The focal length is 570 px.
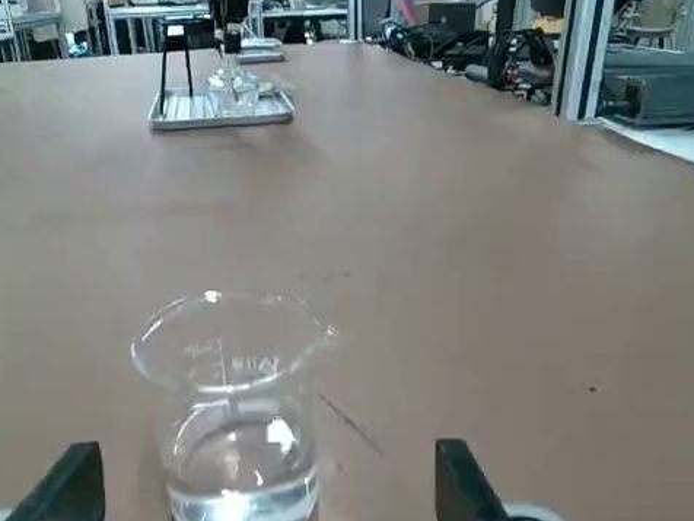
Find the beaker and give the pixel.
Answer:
[238,447]

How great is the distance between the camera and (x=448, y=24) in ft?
4.995

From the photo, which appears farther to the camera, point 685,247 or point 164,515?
point 685,247

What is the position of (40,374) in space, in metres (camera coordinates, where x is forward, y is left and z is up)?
(0.267, 0.151, -0.056)

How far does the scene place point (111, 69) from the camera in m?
1.299

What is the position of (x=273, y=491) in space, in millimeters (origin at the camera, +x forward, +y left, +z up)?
(186, 24, -76)

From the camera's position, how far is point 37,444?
0.226 m

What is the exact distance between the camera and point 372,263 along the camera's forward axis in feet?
1.234

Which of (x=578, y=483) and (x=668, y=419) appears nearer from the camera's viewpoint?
(x=578, y=483)

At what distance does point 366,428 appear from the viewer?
239 millimetres

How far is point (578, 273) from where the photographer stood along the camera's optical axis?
0.365 meters

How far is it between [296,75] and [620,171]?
742mm

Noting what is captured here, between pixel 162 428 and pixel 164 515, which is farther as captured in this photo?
pixel 162 428

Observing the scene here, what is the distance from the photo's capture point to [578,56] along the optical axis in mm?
683

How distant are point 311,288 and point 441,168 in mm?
267

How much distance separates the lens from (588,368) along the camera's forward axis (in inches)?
11.00

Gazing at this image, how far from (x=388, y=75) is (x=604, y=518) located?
3.321 ft

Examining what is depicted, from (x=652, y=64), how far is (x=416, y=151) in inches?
17.21
